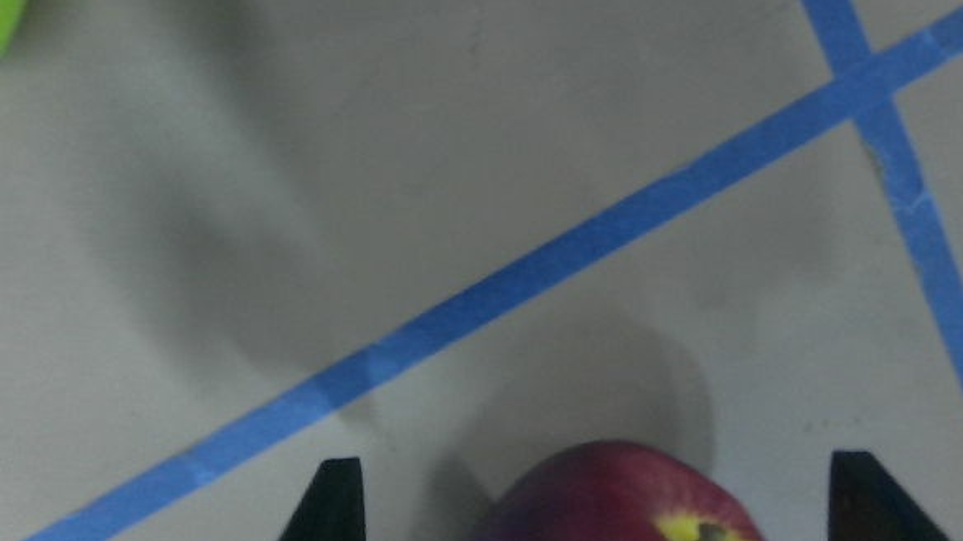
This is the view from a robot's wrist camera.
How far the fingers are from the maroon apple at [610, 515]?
~10 mm.
